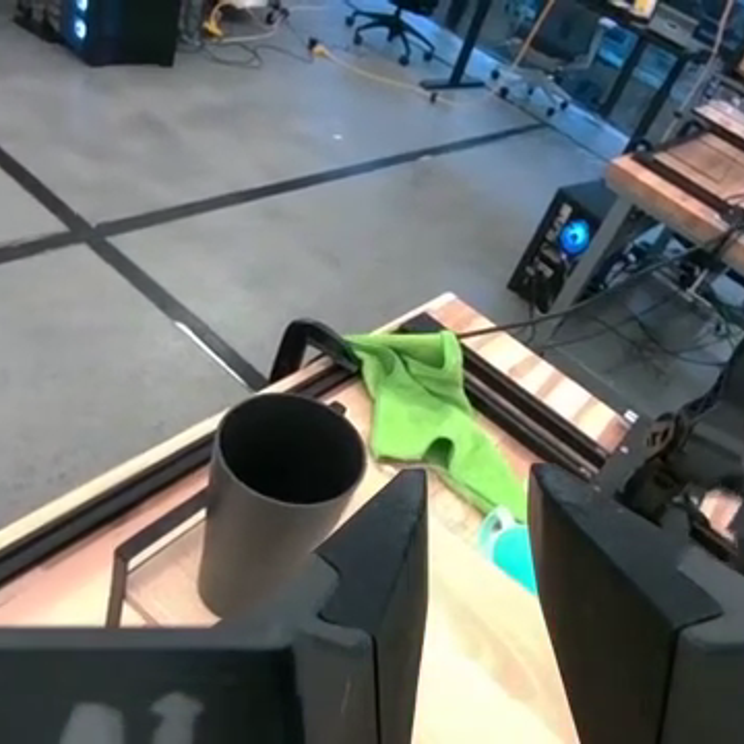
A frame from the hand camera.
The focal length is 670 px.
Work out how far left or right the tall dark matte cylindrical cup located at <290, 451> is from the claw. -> Roughly 8.2 centimetres left.
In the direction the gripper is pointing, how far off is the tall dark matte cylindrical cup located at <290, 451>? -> Close to 24.9 centimetres.
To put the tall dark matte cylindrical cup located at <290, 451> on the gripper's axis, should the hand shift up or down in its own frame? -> It's down.
